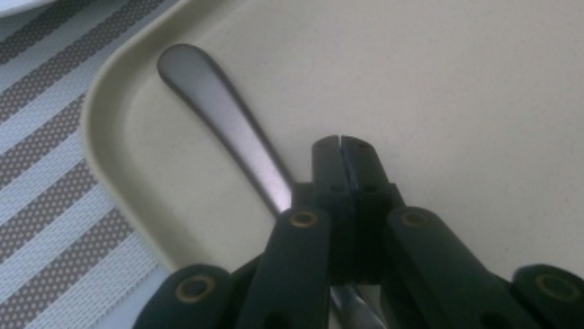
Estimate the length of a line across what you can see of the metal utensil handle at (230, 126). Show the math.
Physical span ≈ 1.4 cm
Edges: (218, 137), (249, 111)
Span in the image = sqrt((249 - 218)^2 + (137 - 111)^2) = 40 px
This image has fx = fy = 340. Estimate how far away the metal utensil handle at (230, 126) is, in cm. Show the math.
Depth = focal length * physical span / span in the image = 340 * 1.4 / 40 = 11.9 cm
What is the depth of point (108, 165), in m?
0.111
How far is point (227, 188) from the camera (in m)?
0.116
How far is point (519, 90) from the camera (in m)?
0.122
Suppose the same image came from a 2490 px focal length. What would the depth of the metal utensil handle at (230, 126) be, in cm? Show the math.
Depth = focal length * physical span / span in the image = 2490 * 1.4 / 40 = 87.2 cm
